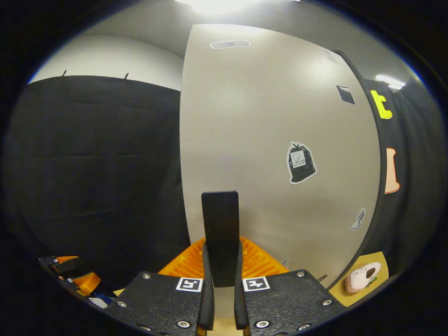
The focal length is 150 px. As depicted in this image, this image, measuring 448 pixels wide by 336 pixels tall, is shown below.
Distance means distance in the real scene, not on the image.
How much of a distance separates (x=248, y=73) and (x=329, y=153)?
0.588 ft

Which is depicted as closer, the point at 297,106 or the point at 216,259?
the point at 216,259

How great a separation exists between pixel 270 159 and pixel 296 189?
0.056 metres

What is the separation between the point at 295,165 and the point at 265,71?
0.169 meters

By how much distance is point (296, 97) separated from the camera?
16.8cm

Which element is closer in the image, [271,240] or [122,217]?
[271,240]

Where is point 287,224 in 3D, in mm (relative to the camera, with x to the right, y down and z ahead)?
(87, 87, 179)

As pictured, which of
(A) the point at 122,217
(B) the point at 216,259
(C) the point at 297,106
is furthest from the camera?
(A) the point at 122,217

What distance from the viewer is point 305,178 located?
16.8 cm

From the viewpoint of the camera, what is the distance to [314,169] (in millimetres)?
165

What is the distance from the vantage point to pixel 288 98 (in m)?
0.172

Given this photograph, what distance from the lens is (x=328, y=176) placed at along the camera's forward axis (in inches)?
6.27

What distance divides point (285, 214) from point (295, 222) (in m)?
0.022

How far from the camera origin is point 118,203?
664 mm

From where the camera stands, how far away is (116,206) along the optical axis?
0.657 meters

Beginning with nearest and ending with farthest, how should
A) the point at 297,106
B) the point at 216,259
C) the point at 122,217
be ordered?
the point at 216,259
the point at 297,106
the point at 122,217

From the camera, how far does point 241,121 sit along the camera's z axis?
19.7 cm

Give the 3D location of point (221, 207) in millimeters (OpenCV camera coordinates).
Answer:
(-2, 40, 130)

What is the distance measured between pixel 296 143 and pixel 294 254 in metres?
0.188

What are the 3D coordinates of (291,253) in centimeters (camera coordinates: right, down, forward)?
(10.5, 14.7, 17.7)

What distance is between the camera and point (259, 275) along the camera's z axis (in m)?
0.074

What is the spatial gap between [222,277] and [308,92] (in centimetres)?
28.5

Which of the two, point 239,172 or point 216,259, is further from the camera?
point 239,172
